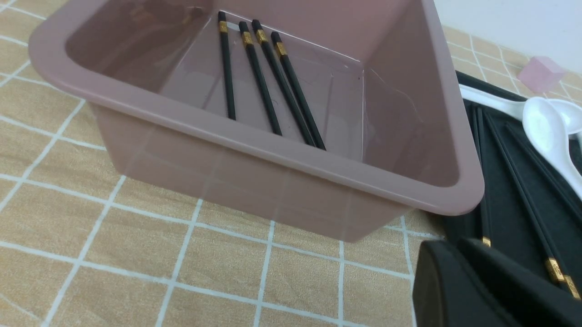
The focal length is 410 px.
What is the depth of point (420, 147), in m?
0.27
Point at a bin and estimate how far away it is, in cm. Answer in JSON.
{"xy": [273, 152], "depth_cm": 18.3}
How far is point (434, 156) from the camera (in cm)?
24.8
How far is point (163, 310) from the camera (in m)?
0.21
